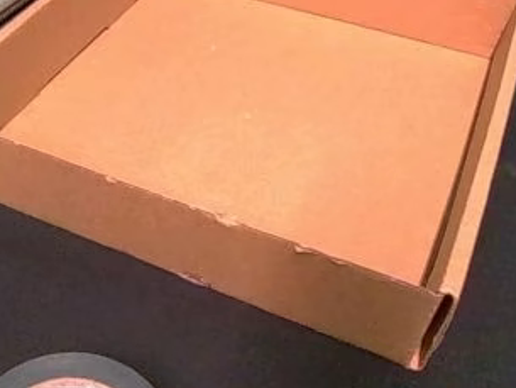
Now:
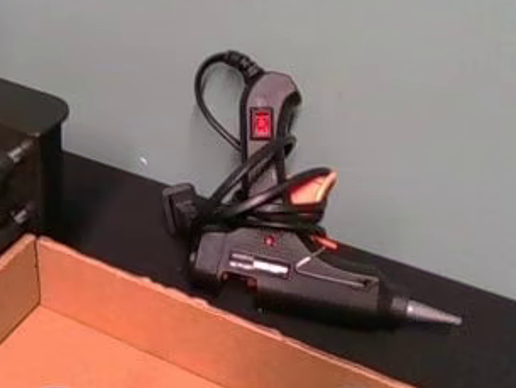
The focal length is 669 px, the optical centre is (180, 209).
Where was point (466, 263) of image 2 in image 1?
out of view
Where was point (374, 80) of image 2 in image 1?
out of view
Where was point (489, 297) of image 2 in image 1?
out of view
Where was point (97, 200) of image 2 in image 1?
out of view
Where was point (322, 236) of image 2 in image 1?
out of view
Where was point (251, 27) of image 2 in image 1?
out of view
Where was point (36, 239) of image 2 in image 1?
out of view
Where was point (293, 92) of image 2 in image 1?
out of view
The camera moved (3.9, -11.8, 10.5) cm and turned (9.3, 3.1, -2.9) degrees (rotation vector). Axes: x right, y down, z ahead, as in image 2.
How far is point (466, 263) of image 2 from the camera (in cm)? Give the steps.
Same point in image 1: out of view, so can't triangulate
Depth by eye: about 33.7 cm
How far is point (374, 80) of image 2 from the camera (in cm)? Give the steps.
Same point in image 1: out of view, so can't triangulate
Depth by eye: about 30.5 cm
